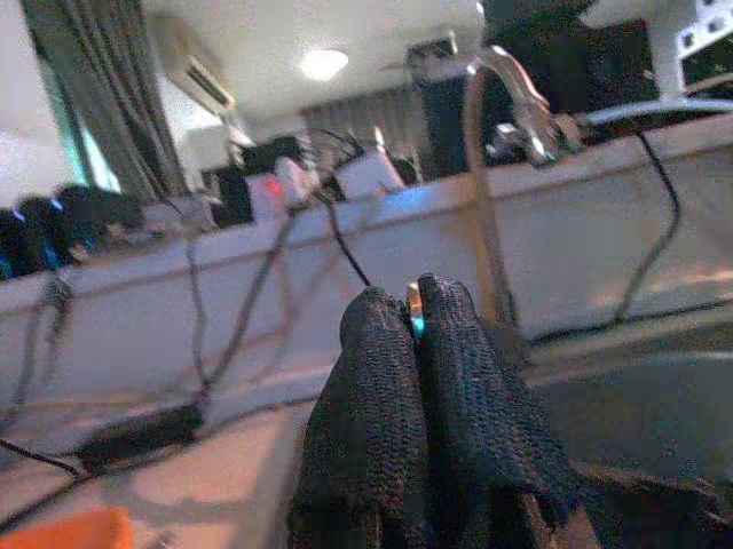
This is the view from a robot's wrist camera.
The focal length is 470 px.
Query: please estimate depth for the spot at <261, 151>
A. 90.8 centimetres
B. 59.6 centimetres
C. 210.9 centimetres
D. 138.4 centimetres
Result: B.
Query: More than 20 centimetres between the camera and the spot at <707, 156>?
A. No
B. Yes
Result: B.
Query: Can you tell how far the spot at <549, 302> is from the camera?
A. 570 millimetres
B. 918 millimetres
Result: A.
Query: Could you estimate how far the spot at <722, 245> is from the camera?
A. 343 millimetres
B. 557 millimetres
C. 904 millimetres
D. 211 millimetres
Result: B.
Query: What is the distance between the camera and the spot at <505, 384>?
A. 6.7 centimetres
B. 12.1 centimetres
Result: A.
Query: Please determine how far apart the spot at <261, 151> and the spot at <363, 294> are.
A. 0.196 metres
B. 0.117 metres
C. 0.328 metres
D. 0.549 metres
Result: D.
